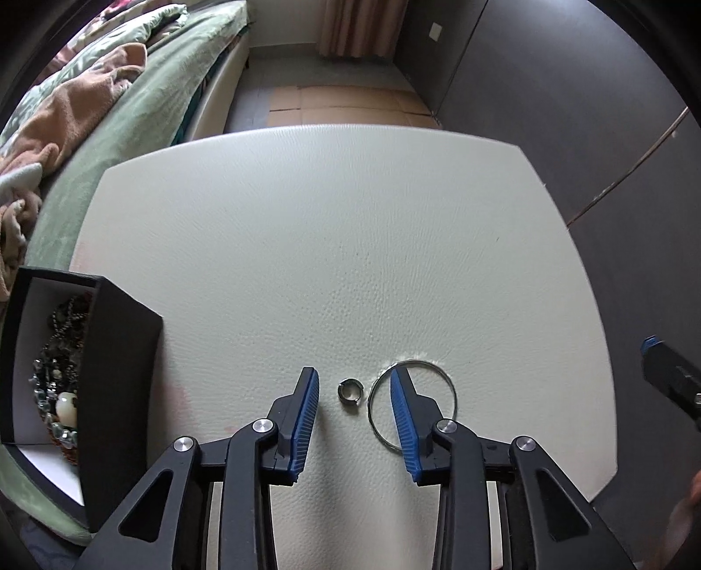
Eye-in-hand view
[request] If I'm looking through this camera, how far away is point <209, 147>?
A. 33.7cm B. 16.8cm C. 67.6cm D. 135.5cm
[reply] B.
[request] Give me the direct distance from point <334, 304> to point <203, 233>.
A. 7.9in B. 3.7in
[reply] B.
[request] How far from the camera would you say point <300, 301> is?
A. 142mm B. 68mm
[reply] A.
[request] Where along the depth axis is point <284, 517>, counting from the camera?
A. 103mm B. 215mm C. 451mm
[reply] A.
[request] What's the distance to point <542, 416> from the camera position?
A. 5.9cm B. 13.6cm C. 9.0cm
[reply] B.
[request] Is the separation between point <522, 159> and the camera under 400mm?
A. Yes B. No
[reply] A.
